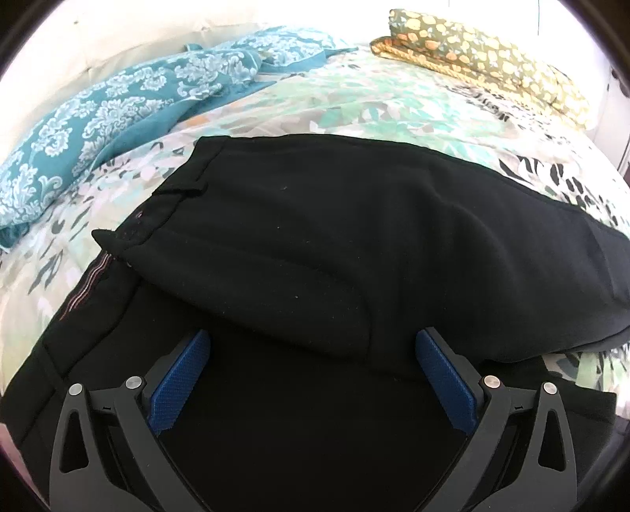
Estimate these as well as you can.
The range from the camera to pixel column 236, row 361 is 97 mm.
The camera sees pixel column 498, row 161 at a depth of 219 mm.
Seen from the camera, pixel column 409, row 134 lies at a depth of 241 mm.
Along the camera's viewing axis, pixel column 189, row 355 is 83 mm out.
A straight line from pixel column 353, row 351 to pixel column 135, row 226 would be 154 mm long.
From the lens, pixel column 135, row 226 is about 132 mm away.
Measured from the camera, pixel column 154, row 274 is 105 mm away.
